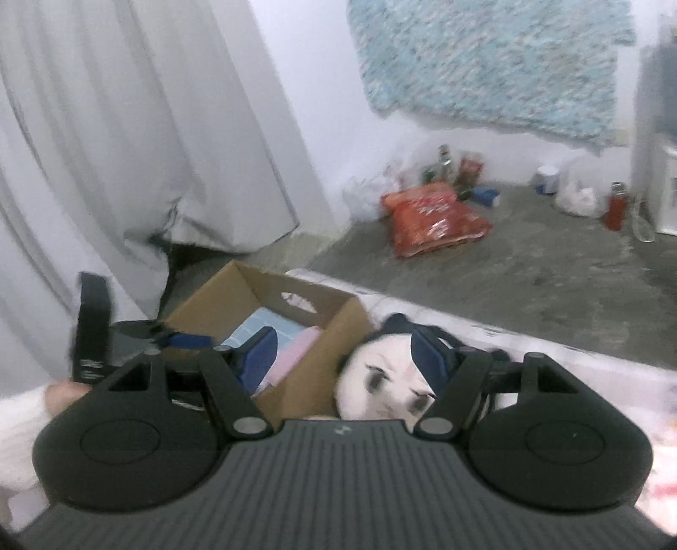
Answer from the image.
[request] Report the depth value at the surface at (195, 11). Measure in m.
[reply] 1.016
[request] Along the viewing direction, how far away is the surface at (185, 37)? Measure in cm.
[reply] 105.4
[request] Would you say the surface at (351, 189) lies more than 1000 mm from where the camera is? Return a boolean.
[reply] True
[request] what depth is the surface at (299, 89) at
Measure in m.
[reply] 1.316
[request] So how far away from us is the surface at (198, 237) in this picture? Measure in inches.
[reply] 60.6
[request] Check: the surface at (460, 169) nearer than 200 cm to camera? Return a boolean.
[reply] True
